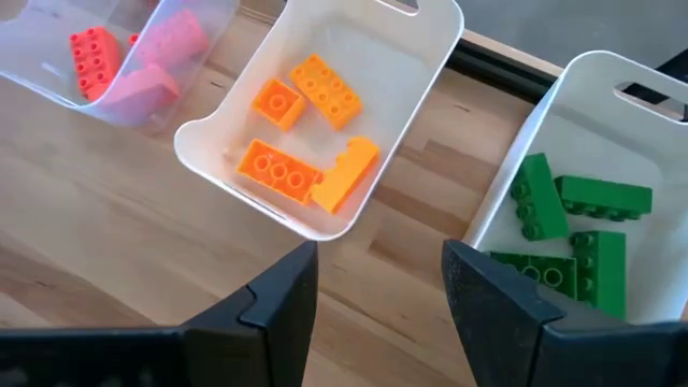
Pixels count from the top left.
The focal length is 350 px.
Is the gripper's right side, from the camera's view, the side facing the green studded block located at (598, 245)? yes
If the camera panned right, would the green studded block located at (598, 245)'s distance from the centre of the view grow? no
